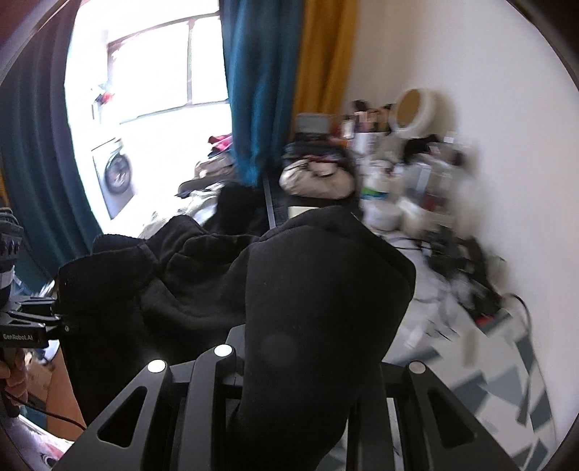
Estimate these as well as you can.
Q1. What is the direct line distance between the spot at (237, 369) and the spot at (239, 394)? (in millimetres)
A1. 10 millimetres

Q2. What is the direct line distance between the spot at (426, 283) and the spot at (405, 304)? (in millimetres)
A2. 433 millimetres

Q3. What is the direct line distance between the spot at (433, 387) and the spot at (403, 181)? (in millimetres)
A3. 710 millimetres

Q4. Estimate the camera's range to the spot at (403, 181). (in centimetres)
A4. 62.6 centimetres

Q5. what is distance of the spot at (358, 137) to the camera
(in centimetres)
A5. 83.2 centimetres

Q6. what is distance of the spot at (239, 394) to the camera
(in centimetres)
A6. 6.2 centimetres

